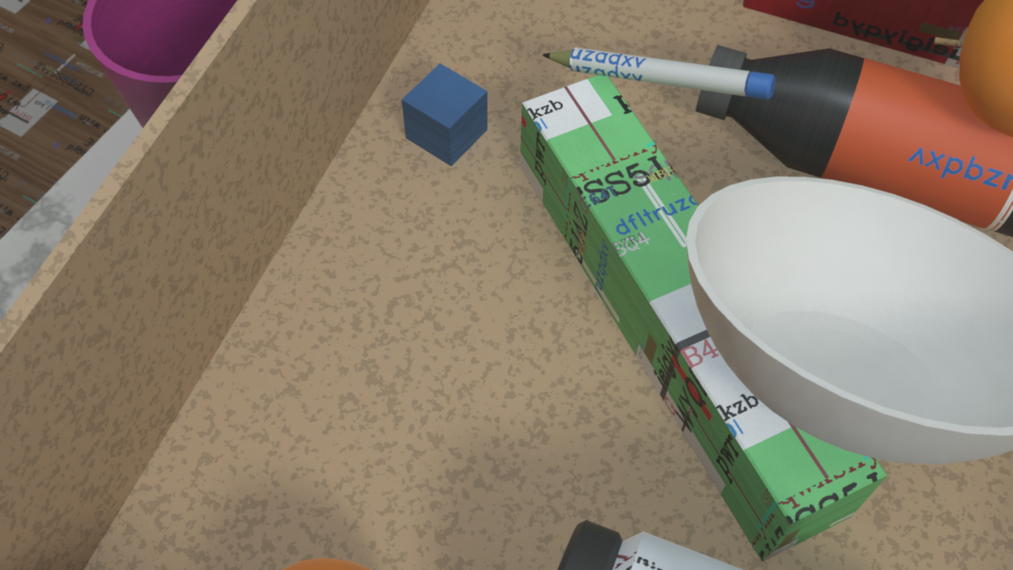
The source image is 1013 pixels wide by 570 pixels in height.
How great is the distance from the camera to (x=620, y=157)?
42.2 centimetres

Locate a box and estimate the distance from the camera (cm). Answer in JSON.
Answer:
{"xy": [662, 321], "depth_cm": 38.5}

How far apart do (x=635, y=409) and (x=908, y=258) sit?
0.378 ft

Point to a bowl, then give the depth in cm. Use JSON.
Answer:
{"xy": [859, 316], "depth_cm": 38.9}

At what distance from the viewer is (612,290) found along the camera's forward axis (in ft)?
1.381

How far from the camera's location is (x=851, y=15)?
50.2 cm

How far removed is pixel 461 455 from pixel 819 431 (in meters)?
0.144

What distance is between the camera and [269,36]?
1.246ft

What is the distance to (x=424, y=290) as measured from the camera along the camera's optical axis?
440mm

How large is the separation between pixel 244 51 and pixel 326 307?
114 mm

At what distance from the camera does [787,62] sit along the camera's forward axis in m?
0.446

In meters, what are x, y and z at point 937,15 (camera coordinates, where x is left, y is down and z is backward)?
(-0.194, -0.121, -0.480)

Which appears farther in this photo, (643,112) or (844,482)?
(643,112)

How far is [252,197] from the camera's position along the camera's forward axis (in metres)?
0.410

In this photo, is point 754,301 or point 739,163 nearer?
point 754,301

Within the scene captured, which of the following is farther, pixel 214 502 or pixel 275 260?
pixel 275 260

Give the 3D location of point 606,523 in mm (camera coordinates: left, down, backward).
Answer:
(-37, 87, -390)

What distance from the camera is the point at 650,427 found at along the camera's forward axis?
410 mm

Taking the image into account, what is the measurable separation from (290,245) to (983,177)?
0.928 feet
